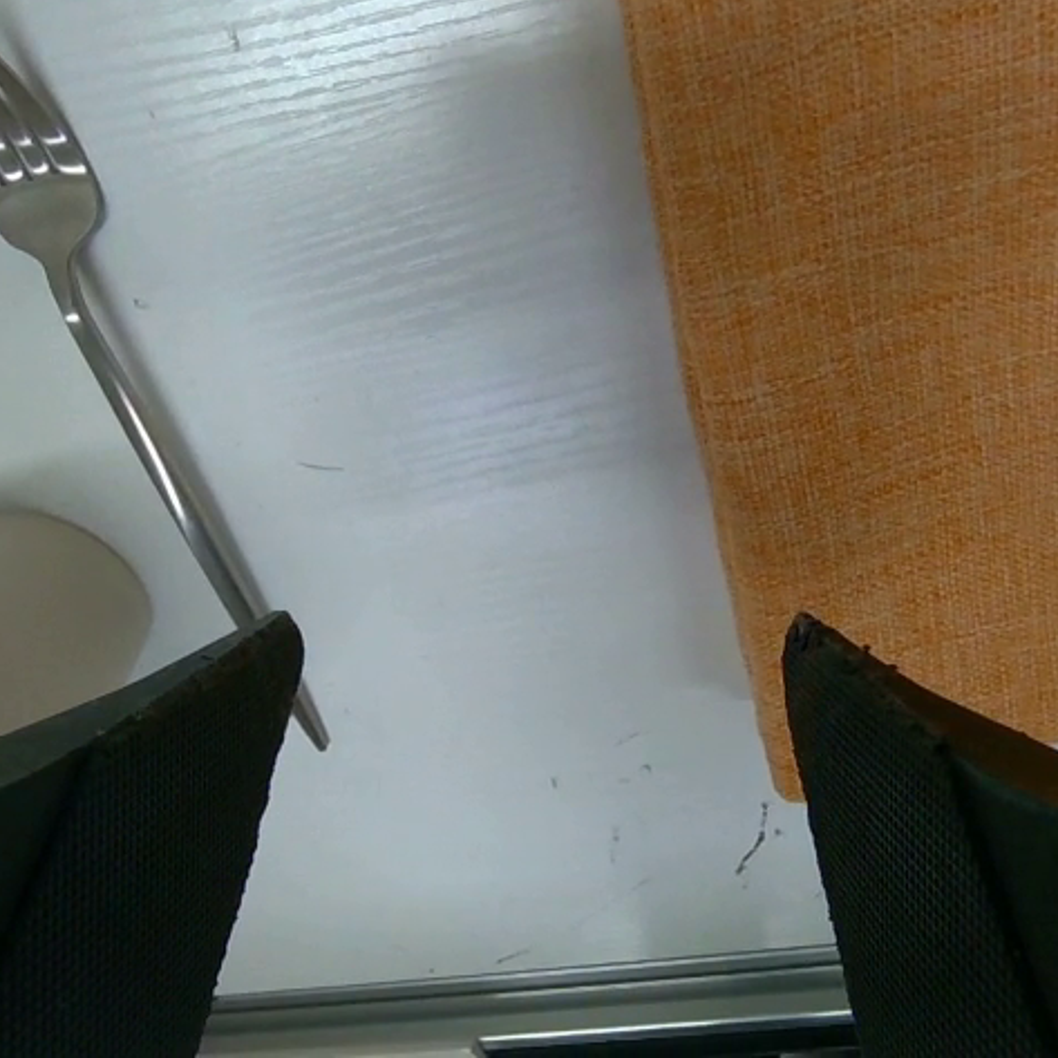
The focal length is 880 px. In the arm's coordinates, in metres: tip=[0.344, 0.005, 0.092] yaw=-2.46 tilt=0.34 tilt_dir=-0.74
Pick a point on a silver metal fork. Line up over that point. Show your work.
Silver metal fork: at (25, 164)
Spot straight below the gripper: (565, 426)
Gap right in the image ~ -0.116 m
Gap up in the image ~ 0.062 m
Image right, in the arm's axes = (cos(yaw), sin(yaw)) = (cos(-2.46), sin(-2.46)) = (-0.777, -0.630)
Image up, in the arm's axes = (-sin(yaw), cos(yaw)) = (0.630, -0.777)
Move = gap right * image right + gap up * image up = -0.116 * (-0.777, -0.630) + 0.062 * (0.630, -0.777) = (0.129, 0.025) m
New position = tip + move = (0.344, 0.005) + (0.129, 0.025) = (0.473, 0.030) m
Length of the move = sqrt(0.129**2 + 0.025**2) = 0.131 m
Lined up before the move (within 0.02 m)? 0.131 >= 0.02, so no
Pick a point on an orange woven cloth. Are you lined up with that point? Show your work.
Orange woven cloth: at (969, 218)
Spot straight below the gripper: (565, 426)
Gap right in the image ~ 0.081 m
Gap up in the image ~ 0.055 m
Image right, in the arm's axes = (cos(yaw), sin(yaw)) = (cos(-2.46), sin(-2.46)) = (-0.777, -0.630)
Image up, in the arm's axes = (-sin(yaw), cos(yaw)) = (0.630, -0.777)
Move = gap right * image right + gap up * image up = 0.081 * (-0.777, -0.630) + 0.055 * (0.630, -0.777) = (-0.028, -0.094) m
New position = tip + move = (0.344, 0.005) + (-0.028, -0.094) = (0.316, -0.089) m
Length of the move = sqrt((-0.028)**2 + (-0.094)**2) = 0.098 m
Lined up (within 0.02 m)? 0.098 >= 0.02, so no
